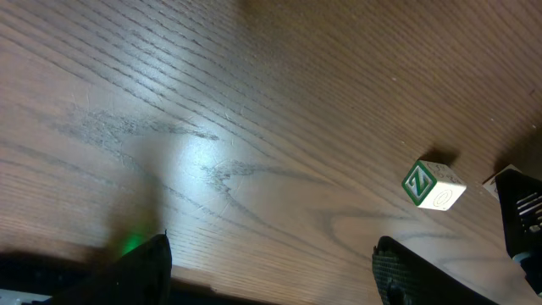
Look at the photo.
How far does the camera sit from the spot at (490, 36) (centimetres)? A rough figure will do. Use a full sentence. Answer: The distance from the camera to the spot at (490, 36) comes out to 18 cm.
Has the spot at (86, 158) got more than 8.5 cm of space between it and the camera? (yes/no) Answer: yes
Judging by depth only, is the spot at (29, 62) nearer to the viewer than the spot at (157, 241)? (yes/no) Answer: no
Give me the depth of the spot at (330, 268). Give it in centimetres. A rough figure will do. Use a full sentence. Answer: The distance from the camera to the spot at (330, 268) comes out to 32 cm.
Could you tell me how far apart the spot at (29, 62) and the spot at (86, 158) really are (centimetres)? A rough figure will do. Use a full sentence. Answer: The 3D distance between the spot at (29, 62) and the spot at (86, 158) comes to 7 cm.
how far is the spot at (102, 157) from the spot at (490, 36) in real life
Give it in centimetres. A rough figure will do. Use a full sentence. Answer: From the spot at (490, 36) to the spot at (102, 157) it is 29 cm.
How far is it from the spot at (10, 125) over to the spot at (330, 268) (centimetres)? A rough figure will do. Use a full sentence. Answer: The actual distance between the spot at (10, 125) and the spot at (330, 268) is close to 32 cm.
